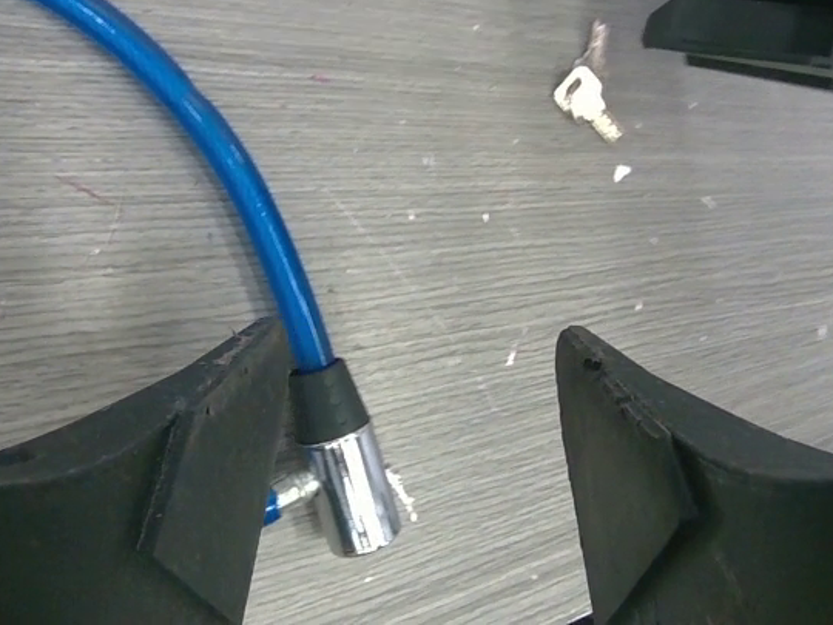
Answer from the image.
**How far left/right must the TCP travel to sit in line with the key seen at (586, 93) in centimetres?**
right 7.4 cm

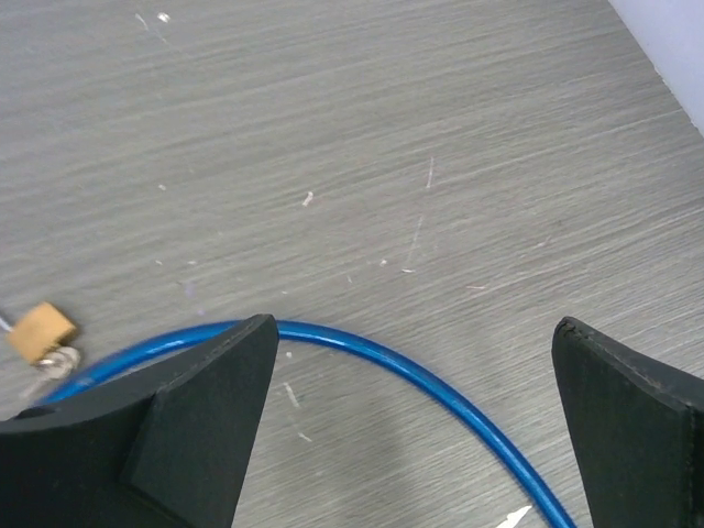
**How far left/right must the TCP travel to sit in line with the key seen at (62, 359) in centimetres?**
left 20.8 cm

